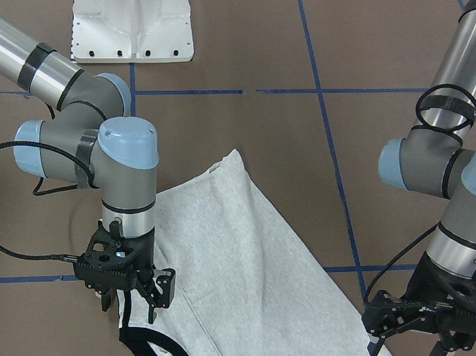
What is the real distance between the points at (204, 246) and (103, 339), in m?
0.238
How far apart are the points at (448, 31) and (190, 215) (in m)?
0.796
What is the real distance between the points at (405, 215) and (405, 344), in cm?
24.7
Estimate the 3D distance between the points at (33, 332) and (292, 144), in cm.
60.8
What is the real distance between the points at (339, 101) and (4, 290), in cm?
77.0
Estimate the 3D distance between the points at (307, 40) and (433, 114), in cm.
45.5
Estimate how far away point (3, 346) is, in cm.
77.7
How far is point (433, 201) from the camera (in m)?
0.922
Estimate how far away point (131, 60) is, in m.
1.025
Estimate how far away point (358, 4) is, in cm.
113.5
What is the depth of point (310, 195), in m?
0.918
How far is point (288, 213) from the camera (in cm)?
89.3
